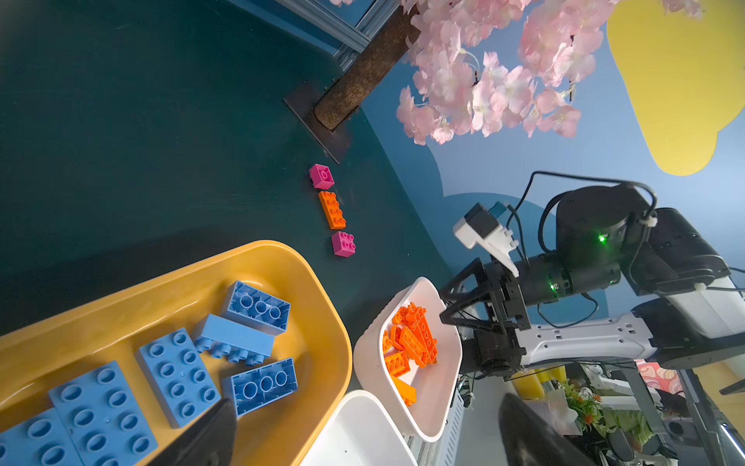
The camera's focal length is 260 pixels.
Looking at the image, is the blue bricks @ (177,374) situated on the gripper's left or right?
Left, I think.
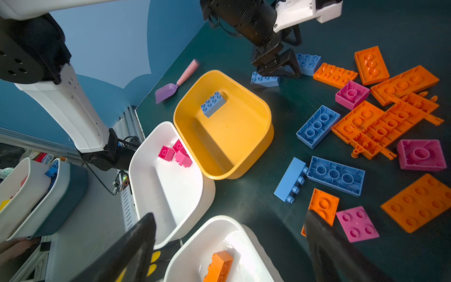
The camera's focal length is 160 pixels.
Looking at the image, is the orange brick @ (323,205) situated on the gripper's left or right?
Right, I think.
